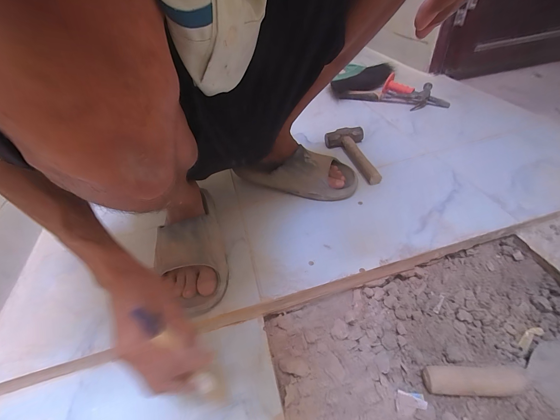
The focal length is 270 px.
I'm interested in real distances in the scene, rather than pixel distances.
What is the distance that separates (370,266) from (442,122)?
0.570 meters

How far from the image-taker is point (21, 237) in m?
0.549

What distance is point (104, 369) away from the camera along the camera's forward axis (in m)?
0.416

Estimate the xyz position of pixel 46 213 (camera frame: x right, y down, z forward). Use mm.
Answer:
(-281, 4, 320)

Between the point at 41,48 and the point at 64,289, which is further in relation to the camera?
the point at 64,289

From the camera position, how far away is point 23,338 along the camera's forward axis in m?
0.443

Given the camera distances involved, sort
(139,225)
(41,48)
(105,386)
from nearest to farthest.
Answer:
(41,48), (105,386), (139,225)

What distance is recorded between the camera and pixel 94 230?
330 millimetres

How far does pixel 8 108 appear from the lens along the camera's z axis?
0.370 ft

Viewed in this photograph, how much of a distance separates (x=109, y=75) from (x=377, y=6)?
14.60 inches

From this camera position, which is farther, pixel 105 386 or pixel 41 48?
pixel 105 386

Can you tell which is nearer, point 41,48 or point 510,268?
point 41,48

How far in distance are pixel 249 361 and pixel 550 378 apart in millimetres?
426

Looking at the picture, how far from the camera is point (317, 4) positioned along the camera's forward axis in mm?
330

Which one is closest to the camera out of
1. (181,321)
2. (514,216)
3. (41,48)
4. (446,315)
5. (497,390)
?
(41,48)

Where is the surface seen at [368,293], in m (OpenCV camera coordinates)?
(0.161, 0.153, 0.484)

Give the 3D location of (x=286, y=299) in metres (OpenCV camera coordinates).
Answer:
(0.011, 0.152, 0.451)

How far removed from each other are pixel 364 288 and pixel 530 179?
0.449 m

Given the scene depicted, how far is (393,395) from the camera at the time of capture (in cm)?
37.3

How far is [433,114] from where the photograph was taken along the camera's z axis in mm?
833

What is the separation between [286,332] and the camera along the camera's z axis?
461 mm

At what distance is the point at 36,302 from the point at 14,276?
0.280 feet

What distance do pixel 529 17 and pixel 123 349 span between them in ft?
4.562
